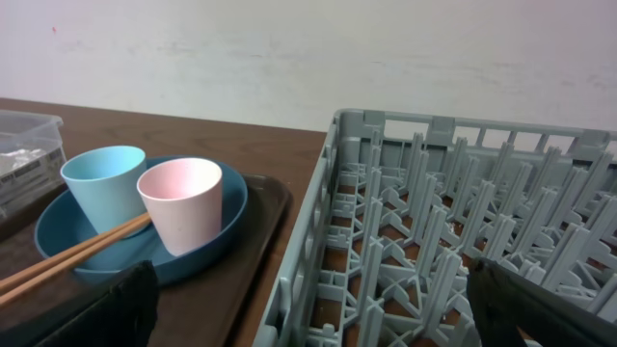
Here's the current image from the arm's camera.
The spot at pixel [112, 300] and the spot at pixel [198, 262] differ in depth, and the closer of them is the spot at pixel [112, 300].
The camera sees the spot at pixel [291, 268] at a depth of 18.9 cm.
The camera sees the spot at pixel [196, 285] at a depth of 29.8 cm.
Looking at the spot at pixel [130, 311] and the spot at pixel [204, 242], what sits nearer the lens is the spot at pixel [130, 311].
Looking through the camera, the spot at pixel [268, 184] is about 44.5 cm away.
